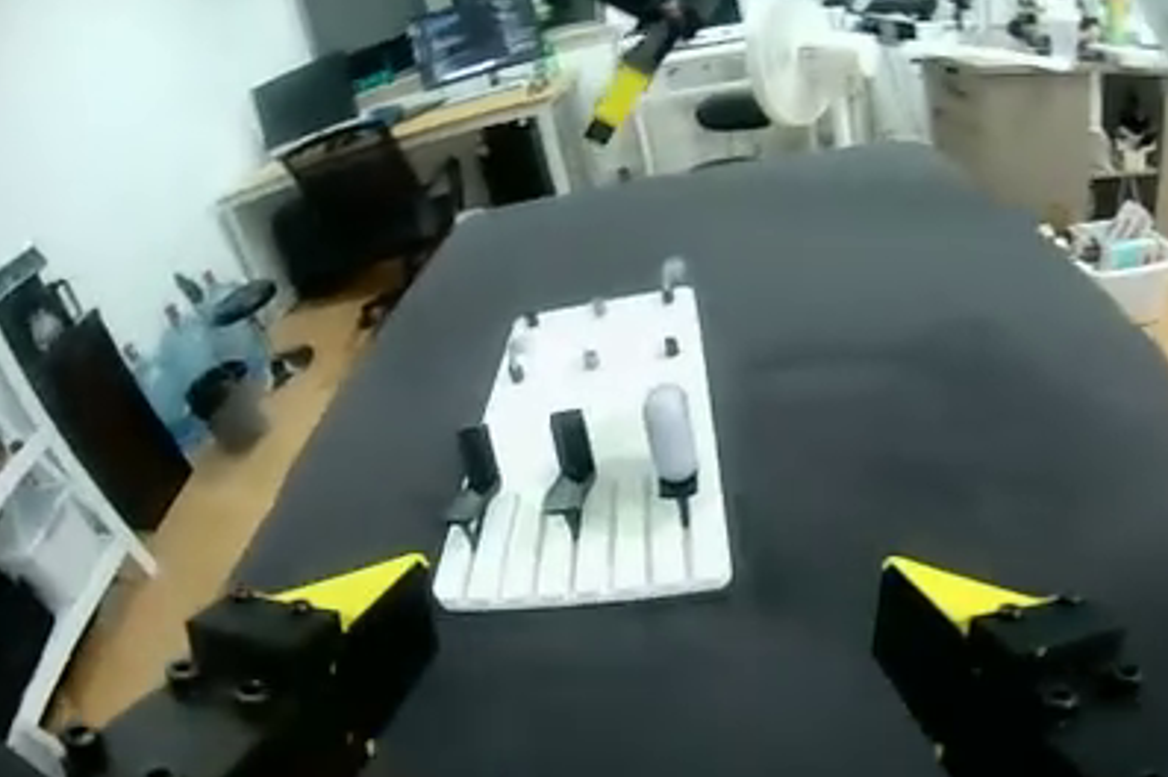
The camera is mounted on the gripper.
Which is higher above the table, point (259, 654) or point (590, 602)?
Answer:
Point (259, 654)
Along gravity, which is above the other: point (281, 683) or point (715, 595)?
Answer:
Point (281, 683)
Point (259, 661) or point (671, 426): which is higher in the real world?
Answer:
Point (259, 661)
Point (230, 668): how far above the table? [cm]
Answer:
Approximately 19.6 cm
